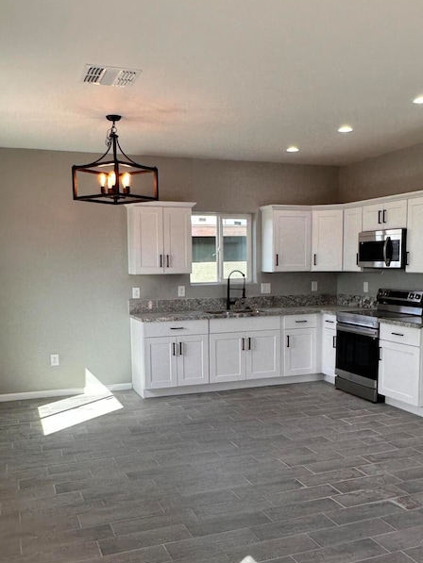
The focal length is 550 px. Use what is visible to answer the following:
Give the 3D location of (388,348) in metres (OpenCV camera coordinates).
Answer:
(1.75, 0.66, 5.36)

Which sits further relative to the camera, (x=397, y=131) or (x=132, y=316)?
(x=132, y=316)

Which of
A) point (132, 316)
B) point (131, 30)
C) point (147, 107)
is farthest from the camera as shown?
point (132, 316)

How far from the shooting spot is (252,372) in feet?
20.4

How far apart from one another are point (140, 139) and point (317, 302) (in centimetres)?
313

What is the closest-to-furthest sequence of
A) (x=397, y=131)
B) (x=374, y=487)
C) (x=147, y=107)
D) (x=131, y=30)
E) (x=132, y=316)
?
1. (x=131, y=30)
2. (x=374, y=487)
3. (x=147, y=107)
4. (x=397, y=131)
5. (x=132, y=316)

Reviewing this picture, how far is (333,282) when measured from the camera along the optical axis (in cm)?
727

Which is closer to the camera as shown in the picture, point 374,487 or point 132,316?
point 374,487

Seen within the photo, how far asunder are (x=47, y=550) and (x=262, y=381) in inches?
153

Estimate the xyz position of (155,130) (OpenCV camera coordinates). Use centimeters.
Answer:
(-51, -136, 514)

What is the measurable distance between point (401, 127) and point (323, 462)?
3108mm

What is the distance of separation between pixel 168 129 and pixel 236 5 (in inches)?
97.3

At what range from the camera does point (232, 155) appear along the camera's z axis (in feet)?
21.0

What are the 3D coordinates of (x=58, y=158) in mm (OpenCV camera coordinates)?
(-1642, -1303, 6056)

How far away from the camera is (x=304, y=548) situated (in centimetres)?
277

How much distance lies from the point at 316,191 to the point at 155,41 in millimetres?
4450

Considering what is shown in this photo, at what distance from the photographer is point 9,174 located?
5.88 m

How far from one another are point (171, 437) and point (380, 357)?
90.1 inches

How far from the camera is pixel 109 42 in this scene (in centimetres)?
311

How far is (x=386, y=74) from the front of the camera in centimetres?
367

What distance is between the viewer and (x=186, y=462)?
159 inches

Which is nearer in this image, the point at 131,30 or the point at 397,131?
the point at 131,30

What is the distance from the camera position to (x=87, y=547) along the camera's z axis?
2823 mm
